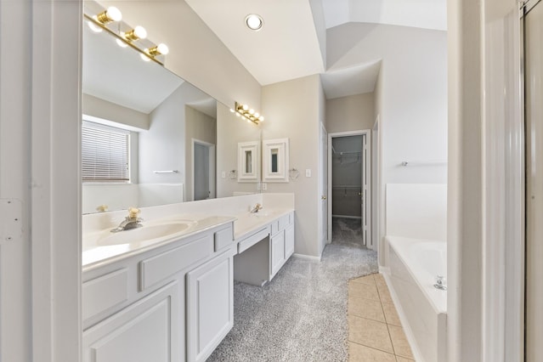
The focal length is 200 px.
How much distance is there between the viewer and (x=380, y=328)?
1522 mm

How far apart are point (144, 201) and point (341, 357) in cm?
164

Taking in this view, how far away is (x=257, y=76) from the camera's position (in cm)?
279

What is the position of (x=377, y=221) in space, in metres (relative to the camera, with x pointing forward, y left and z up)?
(2.78, -1.48, -0.56)

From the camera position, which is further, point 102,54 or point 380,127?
point 380,127

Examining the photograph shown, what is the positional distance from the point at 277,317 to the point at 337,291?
724 mm

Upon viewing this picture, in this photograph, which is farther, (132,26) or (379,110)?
(379,110)

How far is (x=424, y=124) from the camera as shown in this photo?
231cm

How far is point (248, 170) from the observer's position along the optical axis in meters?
2.66

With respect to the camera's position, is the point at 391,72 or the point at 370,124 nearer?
the point at 391,72

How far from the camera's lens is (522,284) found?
696 mm

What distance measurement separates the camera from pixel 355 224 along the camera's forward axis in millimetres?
4895

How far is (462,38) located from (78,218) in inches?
55.9

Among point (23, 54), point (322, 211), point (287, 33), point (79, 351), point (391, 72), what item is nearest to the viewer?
point (23, 54)

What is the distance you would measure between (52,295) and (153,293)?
0.56 m

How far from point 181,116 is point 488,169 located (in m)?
1.87

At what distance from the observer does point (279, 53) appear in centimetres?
233

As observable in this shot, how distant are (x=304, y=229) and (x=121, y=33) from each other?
2.61 m

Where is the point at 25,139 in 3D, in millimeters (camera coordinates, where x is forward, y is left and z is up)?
(354, 434, 72)

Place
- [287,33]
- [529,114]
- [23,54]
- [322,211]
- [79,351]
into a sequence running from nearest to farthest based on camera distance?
[23,54], [79,351], [529,114], [287,33], [322,211]

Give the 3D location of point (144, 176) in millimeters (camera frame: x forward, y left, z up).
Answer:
(1389, 876, 32)

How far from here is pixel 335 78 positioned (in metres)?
2.93

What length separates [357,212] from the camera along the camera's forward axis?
219 inches
